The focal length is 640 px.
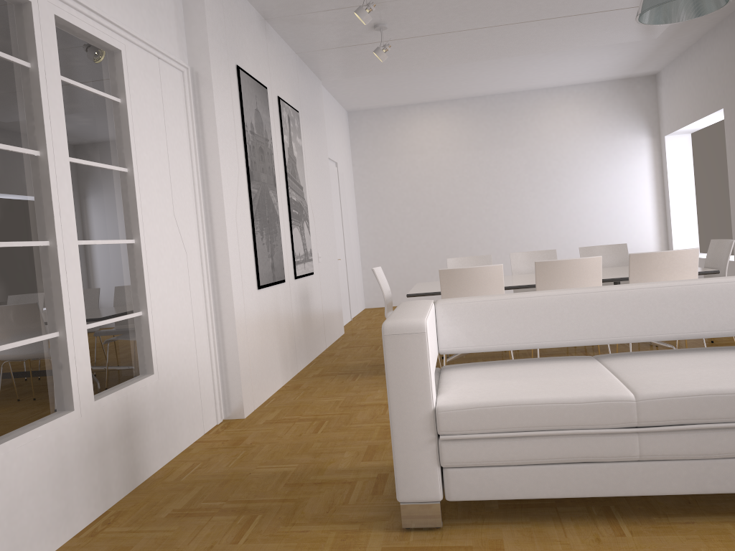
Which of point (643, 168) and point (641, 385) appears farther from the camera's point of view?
point (643, 168)

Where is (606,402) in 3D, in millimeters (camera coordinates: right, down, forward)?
(902, 530, 2397)

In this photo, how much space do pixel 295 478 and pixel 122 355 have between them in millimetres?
1129

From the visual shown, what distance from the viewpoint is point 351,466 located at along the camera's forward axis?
3.36 meters

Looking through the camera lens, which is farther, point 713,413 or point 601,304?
point 601,304

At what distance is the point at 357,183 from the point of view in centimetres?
1130

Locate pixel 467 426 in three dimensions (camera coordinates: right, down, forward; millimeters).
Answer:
(389, 640, 2475)

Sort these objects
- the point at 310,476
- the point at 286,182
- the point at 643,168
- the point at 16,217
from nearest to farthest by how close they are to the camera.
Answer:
1. the point at 16,217
2. the point at 310,476
3. the point at 286,182
4. the point at 643,168

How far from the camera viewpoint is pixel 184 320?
13.4 ft

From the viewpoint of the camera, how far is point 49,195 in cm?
286

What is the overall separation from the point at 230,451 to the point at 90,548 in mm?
1192

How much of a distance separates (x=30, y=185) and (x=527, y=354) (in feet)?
14.8

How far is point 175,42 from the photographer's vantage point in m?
4.30

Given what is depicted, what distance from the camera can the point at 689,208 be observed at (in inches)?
405

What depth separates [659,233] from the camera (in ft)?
34.8

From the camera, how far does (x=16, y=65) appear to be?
2757mm

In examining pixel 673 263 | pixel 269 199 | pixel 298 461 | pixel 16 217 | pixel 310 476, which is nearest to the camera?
pixel 16 217

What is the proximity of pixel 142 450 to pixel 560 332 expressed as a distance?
7.47ft

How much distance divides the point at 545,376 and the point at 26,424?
2.19 m

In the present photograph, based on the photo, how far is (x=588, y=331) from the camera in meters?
3.00

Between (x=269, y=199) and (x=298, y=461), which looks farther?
(x=269, y=199)

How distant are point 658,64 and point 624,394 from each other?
29.2ft

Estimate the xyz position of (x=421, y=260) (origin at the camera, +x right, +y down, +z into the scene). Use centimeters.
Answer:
(95, -2, 1119)
